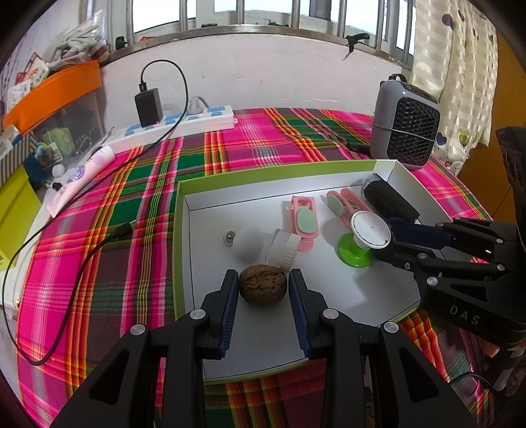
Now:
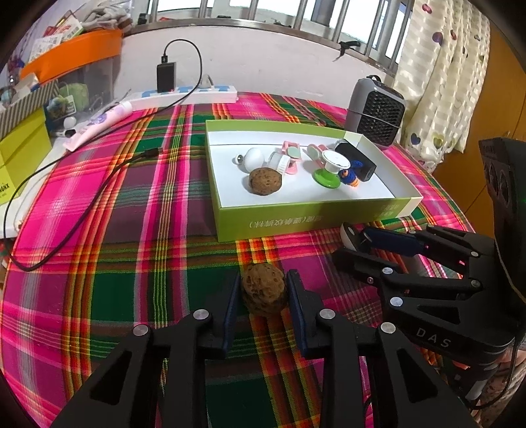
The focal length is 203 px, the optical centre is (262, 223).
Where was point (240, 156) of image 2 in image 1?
[231, 234]
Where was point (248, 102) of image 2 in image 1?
[249, 125]
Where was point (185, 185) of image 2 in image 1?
[162, 288]
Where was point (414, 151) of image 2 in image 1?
[440, 152]
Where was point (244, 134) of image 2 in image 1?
[236, 190]
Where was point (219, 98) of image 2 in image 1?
[213, 125]
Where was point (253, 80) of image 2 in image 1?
[255, 94]
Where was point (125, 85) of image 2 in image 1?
[115, 117]
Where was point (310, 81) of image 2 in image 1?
[321, 86]
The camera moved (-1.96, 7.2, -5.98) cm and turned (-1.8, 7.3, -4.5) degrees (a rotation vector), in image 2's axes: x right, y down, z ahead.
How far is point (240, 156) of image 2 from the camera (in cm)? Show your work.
Same point in image 1: (231, 234)
Lens distortion: small
Without the rotation = (231, 234) rotated by (1.8, -7.3, 4.5) degrees = (203, 224)
Disparity in y = 224 - 156 = 68 px
Pixels from centre = 224 - 223 = 1 px
Depth = (focal length * move down - pixels from centre * move ahead) / disparity = (203 * 7.2 - 1 * (-5.98)) / 68 = (1461.6 - (-5.98)) / 68 = 1467.58 / 68 = 21.6 cm
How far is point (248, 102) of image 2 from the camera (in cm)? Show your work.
Same point in image 1: (249, 125)
Lens distortion: too large to triangulate
Depth by eye: about 37.9 cm
